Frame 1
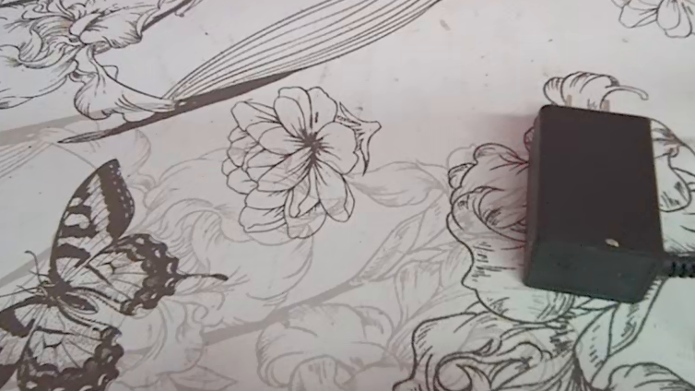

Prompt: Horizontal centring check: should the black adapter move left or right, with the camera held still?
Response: Left.

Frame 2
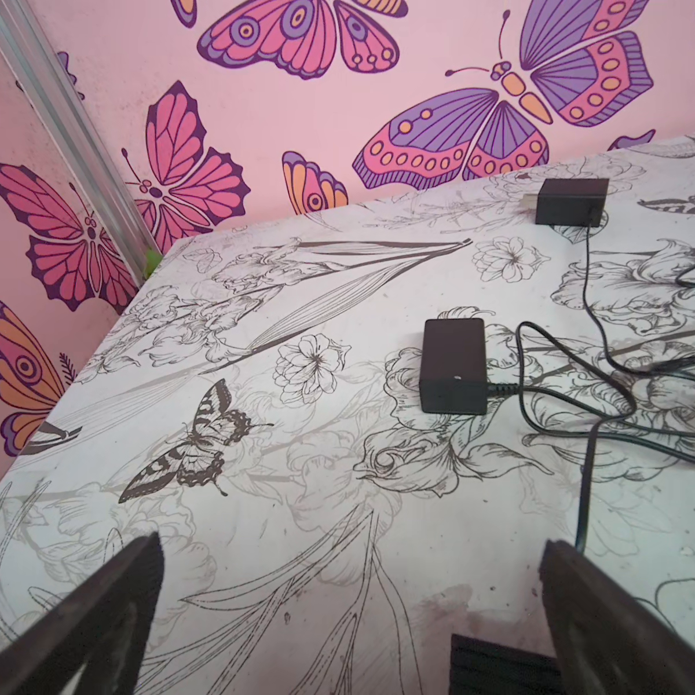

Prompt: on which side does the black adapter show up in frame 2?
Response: Right.

